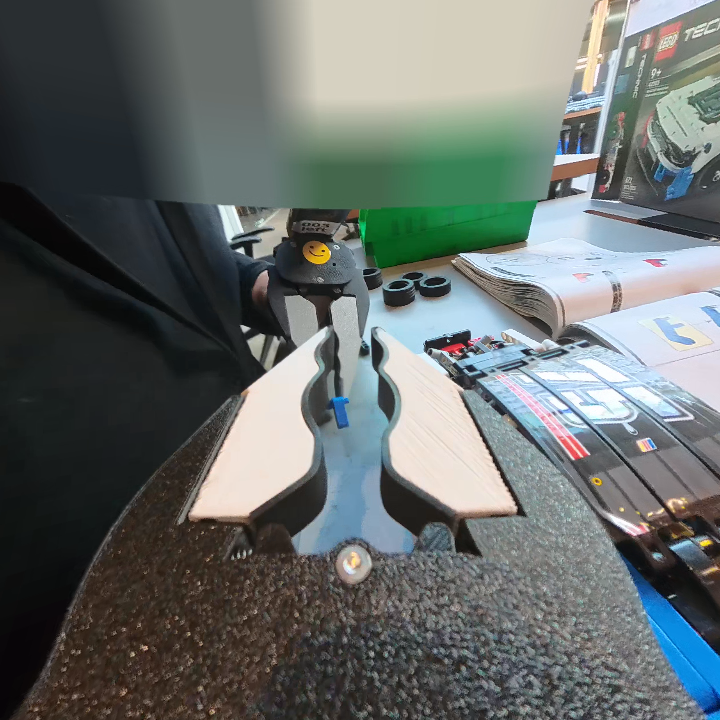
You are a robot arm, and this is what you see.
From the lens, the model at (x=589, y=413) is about 0.136 m away.
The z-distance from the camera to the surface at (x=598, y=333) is 0.248 m.
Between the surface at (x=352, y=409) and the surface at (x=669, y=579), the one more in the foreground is the surface at (x=669, y=579).
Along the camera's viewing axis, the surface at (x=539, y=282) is 0.313 m out.
